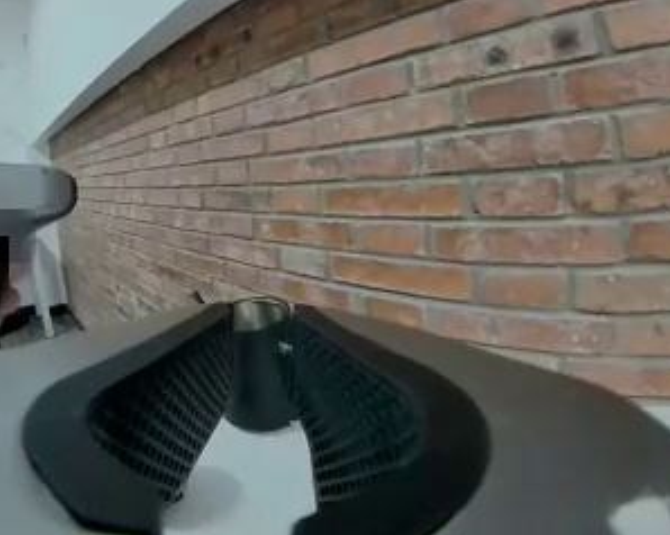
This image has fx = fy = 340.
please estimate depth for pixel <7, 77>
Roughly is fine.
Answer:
approximately 155 centimeters
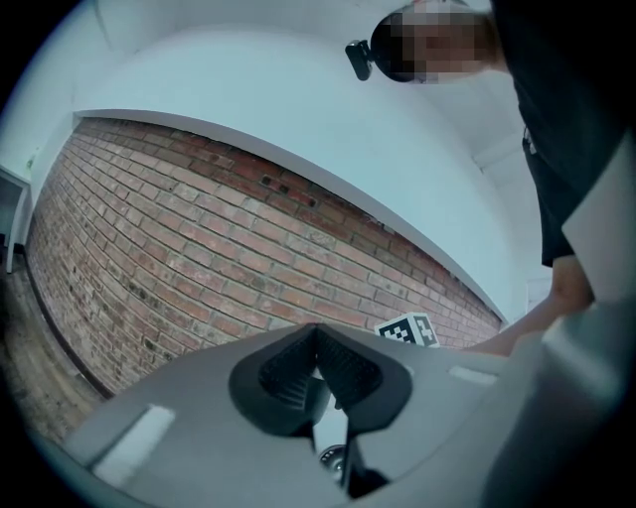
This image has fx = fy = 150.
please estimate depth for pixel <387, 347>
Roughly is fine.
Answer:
approximately 7 centimeters
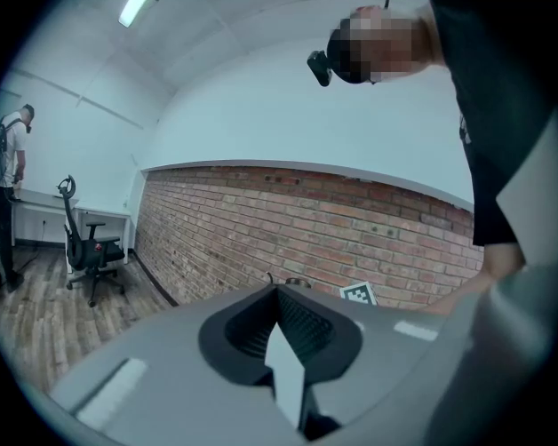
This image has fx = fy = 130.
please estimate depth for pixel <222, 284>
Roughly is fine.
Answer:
approximately 84 centimeters
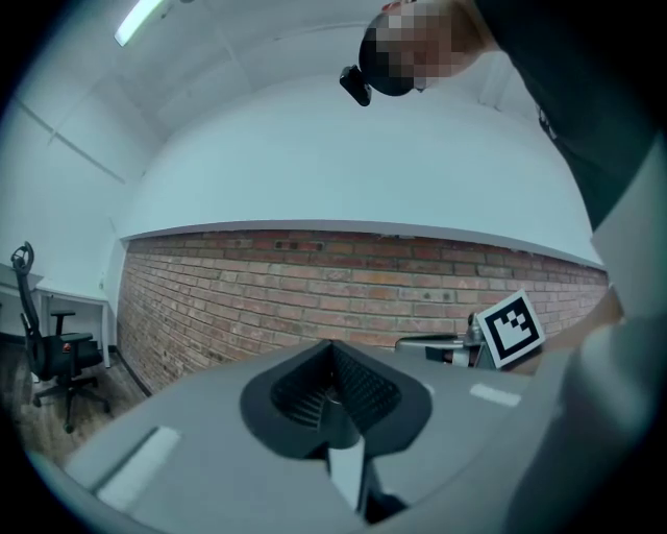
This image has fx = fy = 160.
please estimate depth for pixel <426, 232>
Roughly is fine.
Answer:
approximately 51 centimeters
